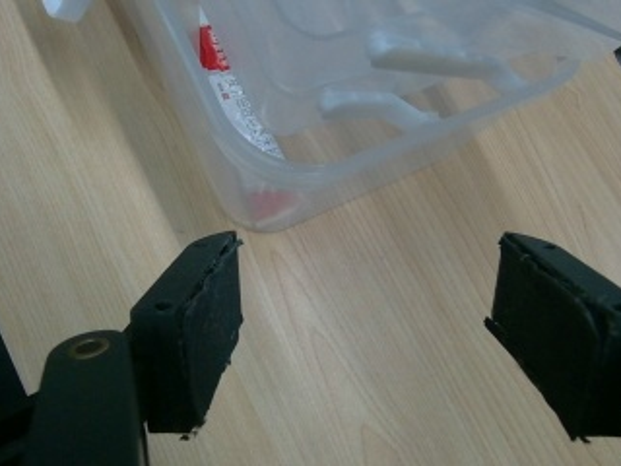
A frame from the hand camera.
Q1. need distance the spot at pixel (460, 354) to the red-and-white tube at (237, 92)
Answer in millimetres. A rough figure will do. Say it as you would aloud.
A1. Two hundred six millimetres

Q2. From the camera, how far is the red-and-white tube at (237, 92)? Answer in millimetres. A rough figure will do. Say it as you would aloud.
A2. Two hundred forty-four millimetres

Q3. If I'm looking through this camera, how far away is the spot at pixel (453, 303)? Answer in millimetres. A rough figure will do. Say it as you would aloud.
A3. Two hundred sixty-three millimetres

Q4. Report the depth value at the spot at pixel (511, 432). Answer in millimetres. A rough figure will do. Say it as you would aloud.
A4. Two hundred fifty-one millimetres

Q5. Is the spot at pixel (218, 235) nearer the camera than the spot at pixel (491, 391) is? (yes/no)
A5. Yes

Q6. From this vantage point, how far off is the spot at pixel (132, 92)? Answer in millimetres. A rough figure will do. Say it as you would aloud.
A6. Two hundred forty-eight millimetres

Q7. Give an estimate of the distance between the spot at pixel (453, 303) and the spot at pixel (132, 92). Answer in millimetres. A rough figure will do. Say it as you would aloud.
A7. Two hundred thirty-one millimetres

